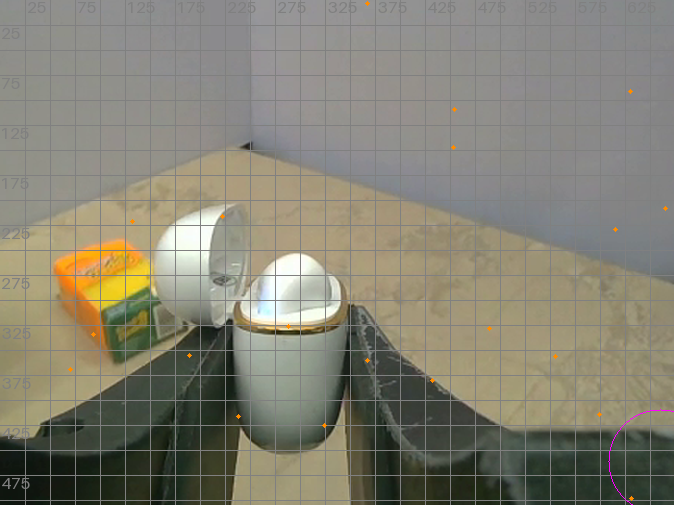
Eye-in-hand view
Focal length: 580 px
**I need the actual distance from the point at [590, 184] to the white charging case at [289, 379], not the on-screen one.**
~65.5 cm.

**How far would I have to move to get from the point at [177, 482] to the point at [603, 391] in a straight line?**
~48.1 cm.

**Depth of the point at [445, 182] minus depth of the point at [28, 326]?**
~26.7 cm.

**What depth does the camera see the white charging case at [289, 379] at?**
~10.8 cm.

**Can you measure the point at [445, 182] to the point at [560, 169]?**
~15.7 cm.

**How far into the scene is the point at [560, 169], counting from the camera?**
~69.1 cm.

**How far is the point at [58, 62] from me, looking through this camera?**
~65.2 cm.

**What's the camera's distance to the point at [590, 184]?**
~67.8 cm.

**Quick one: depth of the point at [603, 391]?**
~48.1 cm.

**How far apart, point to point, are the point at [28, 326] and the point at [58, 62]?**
~31.8 cm.

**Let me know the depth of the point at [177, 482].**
~7.2 cm.

